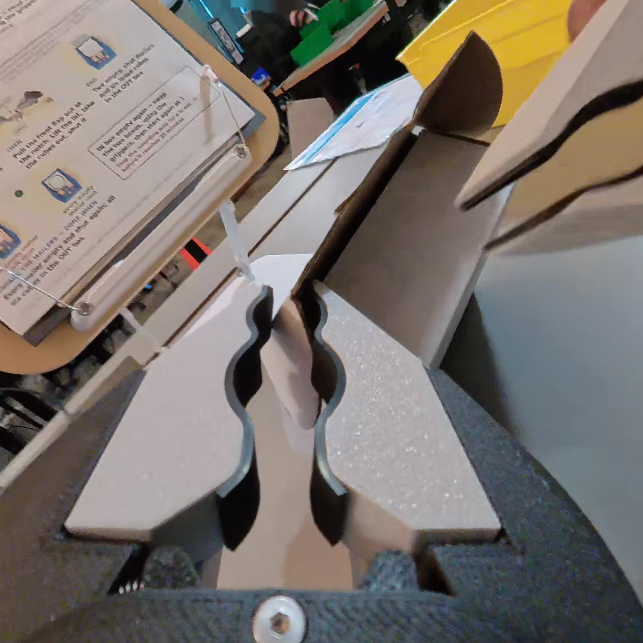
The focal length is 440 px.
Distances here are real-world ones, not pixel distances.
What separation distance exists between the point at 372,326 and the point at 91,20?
439 mm

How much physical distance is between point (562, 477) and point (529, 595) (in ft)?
0.49

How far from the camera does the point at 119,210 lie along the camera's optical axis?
1.145 ft

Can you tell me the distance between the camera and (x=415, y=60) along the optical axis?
0.44m

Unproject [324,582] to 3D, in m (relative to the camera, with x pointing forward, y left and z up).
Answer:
(0.213, 0.000, -0.128)

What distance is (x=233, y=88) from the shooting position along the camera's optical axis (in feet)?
1.34

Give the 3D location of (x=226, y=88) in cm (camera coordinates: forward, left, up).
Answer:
(40.7, 9.1, 21.9)

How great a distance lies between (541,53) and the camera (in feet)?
1.18

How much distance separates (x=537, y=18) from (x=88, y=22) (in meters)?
0.37

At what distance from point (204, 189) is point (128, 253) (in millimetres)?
83

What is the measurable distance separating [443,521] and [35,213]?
37.8 centimetres

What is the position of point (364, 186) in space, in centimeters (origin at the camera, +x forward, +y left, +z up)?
(16.3, -1.5, 5.0)

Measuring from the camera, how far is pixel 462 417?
0.282ft

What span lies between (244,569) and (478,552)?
22.2 cm

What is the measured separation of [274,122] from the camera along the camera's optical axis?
1.392 feet

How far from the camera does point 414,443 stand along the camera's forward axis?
0.261 ft

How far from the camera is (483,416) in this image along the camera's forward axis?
0.09 m

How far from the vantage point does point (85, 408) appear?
608 millimetres
